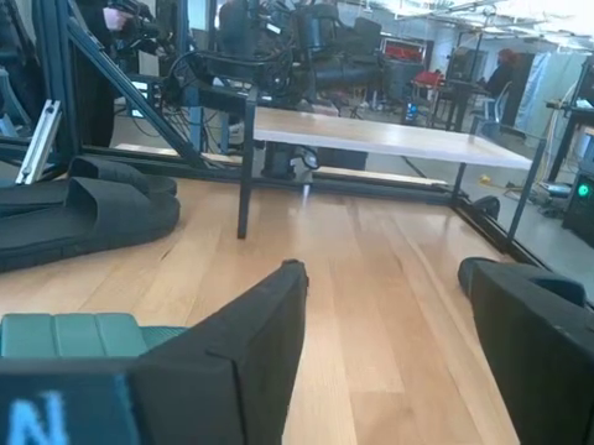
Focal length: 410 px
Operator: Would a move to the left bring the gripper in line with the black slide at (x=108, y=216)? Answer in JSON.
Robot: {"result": true}
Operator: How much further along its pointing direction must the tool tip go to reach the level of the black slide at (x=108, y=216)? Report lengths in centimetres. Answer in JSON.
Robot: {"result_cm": 30.4}
